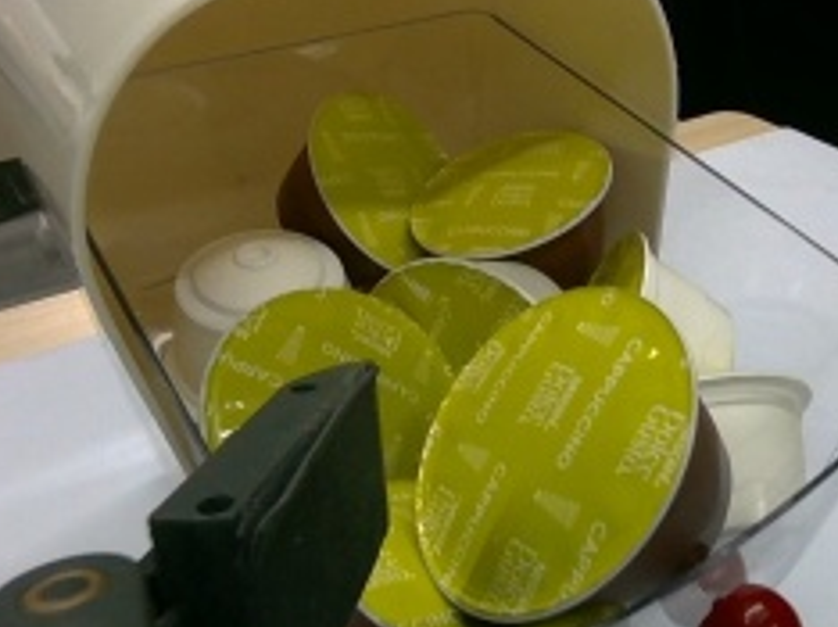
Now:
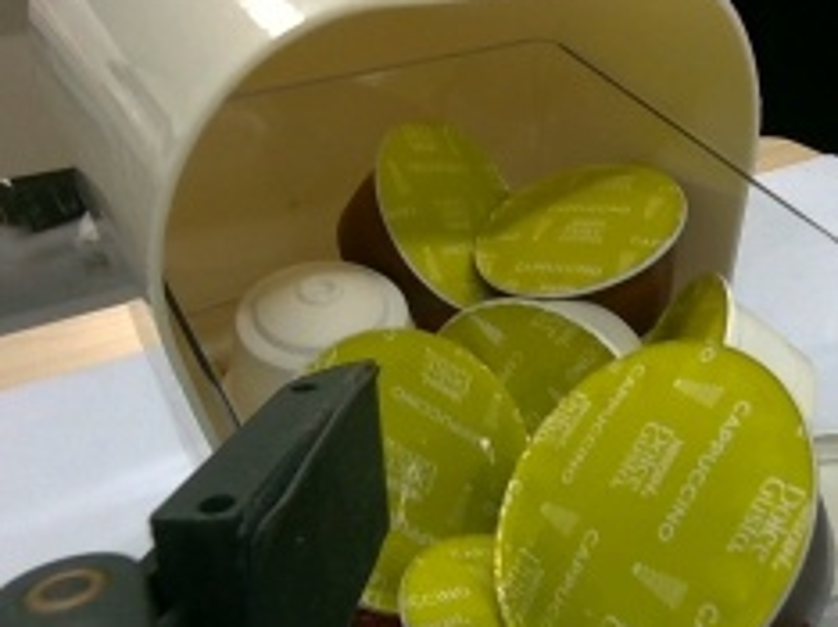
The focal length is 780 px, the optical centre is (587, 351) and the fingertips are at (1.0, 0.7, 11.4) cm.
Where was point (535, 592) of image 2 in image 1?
[450, 524]
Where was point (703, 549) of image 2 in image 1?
[595, 473]
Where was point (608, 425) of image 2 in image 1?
[518, 368]
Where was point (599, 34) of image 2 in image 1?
[526, 4]
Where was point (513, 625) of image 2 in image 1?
[431, 555]
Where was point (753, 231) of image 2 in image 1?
[678, 193]
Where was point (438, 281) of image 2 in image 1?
[374, 246]
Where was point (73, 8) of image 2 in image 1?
out of view
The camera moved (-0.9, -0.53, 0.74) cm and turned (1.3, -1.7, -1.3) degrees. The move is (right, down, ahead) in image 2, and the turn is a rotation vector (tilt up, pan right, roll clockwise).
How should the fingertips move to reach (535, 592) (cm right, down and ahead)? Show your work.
Same point in image 1: (450, 524)
Lens distortion: small
With the camera's turn undone = (450, 524) rotated by (-1.3, 1.7, 1.3) degrees = (469, 539)
Shift in x = 469 - 535 = -66 px
Pixels from centre = 469 - 587 = -118 px
Depth = (focal length × move right - pixels from centre × move ahead) / shift = (780 × (-0.9) - (-118) × 0.74) / (-66) = (-702 - (-87.32)) / (-66) = -614.68 / (-66) = 9.3 cm
Right of the camera = (x - centre x) × depth / focal length = (535 - 587) × 9.3 / 780 = -0.6 cm
Down from the camera = (y - centre y) × depth / focal length = (592 - 351) × 9.3 / 780 = 2.9 cm
Offset = (right, down, depth) - fingertips = (-0.6, 2.9, 9.3) - (1.0, 0.7, 11.4) = (-1.6, 2.2, -2.1) cm
If I closed now, would that point be between the fingertips? maybe
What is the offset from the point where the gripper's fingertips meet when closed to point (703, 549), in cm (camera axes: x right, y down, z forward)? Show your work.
Same point in image 1: (595, 473)
Lens distortion: small
With the camera's turn undone = (595, 473) rotated by (-1.3, 1.7, 1.3) degrees = (615, 492)
Shift in x = 615 - 703 = -88 px
Pixels from centre = 615 - 587 = 28 px
Depth = (focal length × move right - pixels from centre × move ahead) / shift = (780 × (-0.9) - 28 × 0.74) / (-88) = (-702 - 20.72) / (-88) = -722.72 / (-88) = 8.2 cm
Right of the camera = (x - centre x) × depth / focal length = (703 - 587) × 8.2 / 780 = 1.2 cm
Down from the camera = (y - centre y) × depth / focal length = (549 - 351) × 8.2 / 780 = 2.1 cm
Offset = (right, down, depth) - fingertips = (1.2, 2.1, 8.2) - (1.0, 0.7, 11.4) = (0.2, 1.4, -3.2) cm
If I closed now, would that point be between the fingertips? maybe
